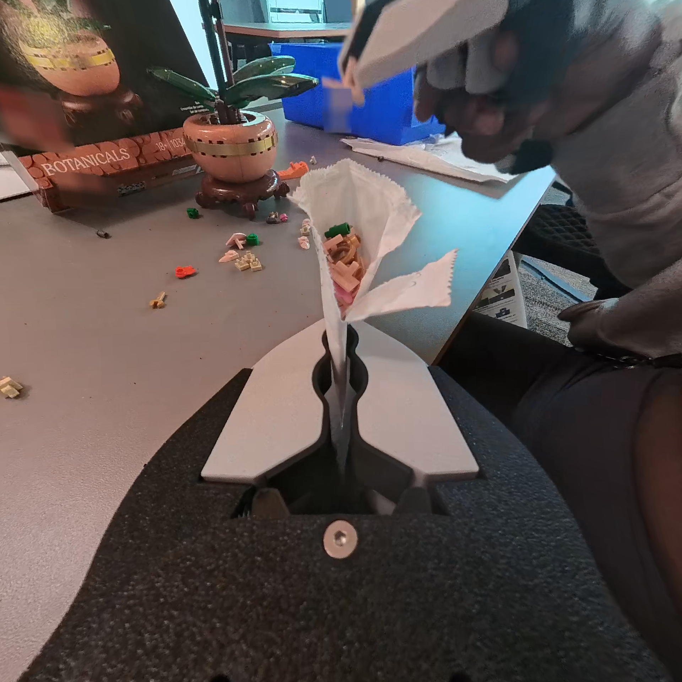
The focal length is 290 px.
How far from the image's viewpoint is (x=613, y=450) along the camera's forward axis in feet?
0.615

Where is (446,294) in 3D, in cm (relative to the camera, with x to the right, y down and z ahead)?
(3.2, -1.4, 8.6)

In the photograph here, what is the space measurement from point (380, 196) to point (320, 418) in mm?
102

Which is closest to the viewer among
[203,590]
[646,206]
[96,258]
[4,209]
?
[203,590]

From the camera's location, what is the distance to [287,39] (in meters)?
1.887

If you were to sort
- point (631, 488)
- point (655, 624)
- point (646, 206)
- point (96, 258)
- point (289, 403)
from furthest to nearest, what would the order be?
point (96, 258) → point (646, 206) → point (631, 488) → point (655, 624) → point (289, 403)

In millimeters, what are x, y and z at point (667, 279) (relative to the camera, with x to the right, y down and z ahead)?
(244, -46, 214)

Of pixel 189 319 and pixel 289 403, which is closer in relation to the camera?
pixel 289 403

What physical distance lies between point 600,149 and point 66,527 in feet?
1.101

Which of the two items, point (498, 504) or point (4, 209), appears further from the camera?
point (4, 209)

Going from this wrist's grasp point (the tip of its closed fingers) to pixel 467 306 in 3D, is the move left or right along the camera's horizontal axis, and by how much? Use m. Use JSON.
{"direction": "right", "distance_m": 0.091}

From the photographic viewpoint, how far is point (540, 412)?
10.22 inches

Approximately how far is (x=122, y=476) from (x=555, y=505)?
6.14 inches

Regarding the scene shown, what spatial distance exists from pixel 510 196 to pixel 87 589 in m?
0.436

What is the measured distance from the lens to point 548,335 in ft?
3.817

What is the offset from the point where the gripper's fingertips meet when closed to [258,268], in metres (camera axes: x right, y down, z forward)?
(-0.066, -0.049, 0.083)

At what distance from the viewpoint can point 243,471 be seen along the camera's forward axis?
2.56 inches

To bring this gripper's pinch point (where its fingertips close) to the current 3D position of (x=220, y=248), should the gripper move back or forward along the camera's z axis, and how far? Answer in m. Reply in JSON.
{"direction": "forward", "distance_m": 0.104}

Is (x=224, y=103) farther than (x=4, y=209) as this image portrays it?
No

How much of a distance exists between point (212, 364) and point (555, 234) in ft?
1.344

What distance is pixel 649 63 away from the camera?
155mm

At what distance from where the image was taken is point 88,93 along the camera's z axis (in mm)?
247

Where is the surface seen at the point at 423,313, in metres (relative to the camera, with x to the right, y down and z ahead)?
(0.058, -0.020, 0.200)

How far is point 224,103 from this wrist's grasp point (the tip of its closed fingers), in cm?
23.1

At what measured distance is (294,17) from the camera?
14.341 feet

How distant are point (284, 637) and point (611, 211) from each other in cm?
29.2

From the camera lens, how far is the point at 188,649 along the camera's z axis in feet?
0.128
